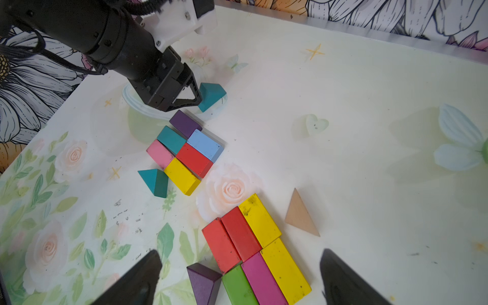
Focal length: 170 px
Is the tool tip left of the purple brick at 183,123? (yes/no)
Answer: no
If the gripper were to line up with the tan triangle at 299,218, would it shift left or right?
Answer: right
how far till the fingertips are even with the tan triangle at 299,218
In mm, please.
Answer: 89mm
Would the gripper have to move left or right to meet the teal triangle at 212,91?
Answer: left
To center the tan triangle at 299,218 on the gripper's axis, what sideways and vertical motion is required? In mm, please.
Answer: right 69mm; down 61mm
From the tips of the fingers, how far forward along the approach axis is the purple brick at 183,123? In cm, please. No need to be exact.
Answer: 24cm
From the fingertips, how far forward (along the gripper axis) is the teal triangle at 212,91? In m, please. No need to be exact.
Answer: 0.27m
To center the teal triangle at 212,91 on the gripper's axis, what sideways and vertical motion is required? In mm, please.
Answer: left 52mm; up 52mm
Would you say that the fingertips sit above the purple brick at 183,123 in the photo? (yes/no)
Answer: no
